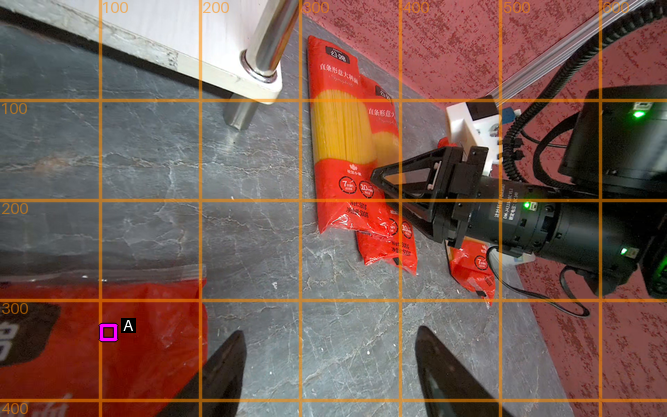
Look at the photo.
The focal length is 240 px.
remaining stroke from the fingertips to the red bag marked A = 1.3 centimeters.
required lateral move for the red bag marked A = Left.
